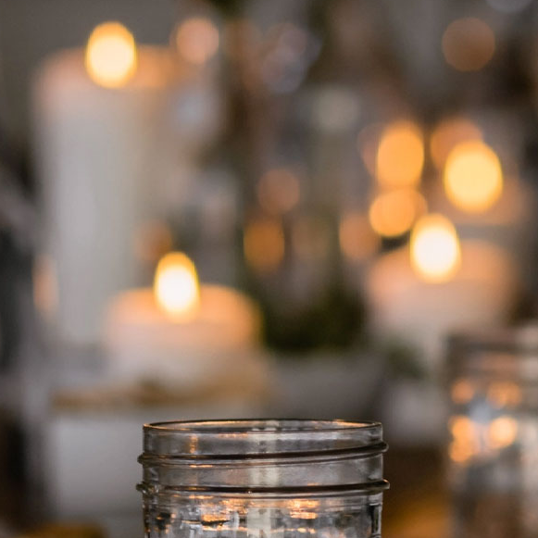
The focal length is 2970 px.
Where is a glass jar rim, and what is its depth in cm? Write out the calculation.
Pixel: (259, 441)
Edges: (143, 441), (382, 437)
Size in the image = sqrt((382 - 143)^2 + (441 - 437)^2) = 239 px
Real size ≈ 6.4 cm
Depth = focal length * real size / size in the image = 2970 * 6.4 / 239 = 79.5 cm
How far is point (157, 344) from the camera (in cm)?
147.6
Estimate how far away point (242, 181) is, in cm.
172.3
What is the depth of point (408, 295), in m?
1.696
